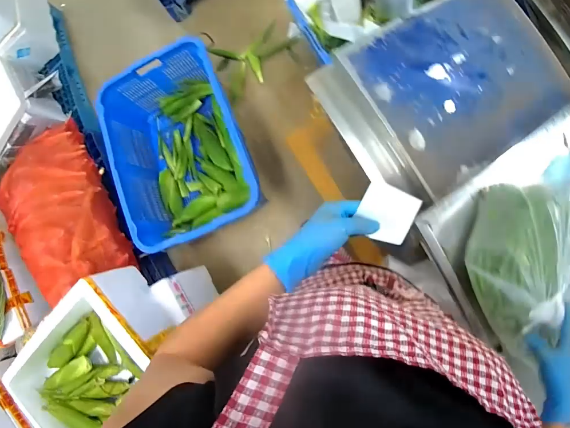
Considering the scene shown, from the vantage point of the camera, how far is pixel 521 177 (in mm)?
573

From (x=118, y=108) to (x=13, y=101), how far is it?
0.468 metres

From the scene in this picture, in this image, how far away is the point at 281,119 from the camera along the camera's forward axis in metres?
1.479

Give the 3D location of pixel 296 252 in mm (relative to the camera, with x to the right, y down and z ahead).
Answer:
(13, 42, 385)

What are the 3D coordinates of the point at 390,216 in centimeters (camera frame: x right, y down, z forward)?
(13.4, 0.4, 43.6)

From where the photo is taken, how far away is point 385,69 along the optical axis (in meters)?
0.797

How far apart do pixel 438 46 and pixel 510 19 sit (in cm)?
26.6

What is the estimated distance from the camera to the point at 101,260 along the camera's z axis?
3.587 feet

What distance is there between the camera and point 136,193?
1.248 m

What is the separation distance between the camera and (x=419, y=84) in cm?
78.5

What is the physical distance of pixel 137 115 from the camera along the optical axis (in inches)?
54.55

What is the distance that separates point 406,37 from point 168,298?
36.87 inches

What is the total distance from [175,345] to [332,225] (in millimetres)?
227

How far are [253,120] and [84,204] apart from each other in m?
0.783

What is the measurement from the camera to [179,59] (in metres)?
1.185

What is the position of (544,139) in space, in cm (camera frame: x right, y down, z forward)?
(51.6, -14.5, 55.2)

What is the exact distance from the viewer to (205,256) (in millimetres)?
1509
